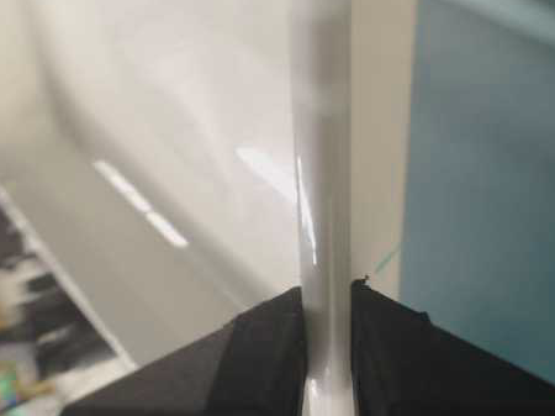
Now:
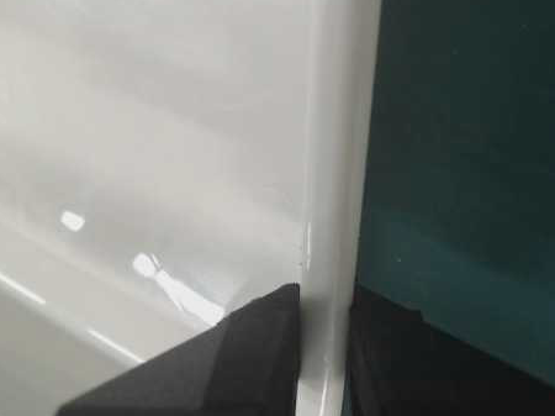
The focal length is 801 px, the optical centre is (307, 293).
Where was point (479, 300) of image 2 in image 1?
out of view
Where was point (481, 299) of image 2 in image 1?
out of view
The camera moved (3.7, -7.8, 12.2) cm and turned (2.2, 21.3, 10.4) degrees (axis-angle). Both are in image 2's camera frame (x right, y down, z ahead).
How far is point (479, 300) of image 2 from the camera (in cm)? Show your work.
Same point in image 1: out of view, so can't triangulate
Estimated depth ≈ 17.3 cm
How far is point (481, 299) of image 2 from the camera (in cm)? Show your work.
Same point in image 1: out of view, so can't triangulate
Estimated depth ≈ 17.2 cm
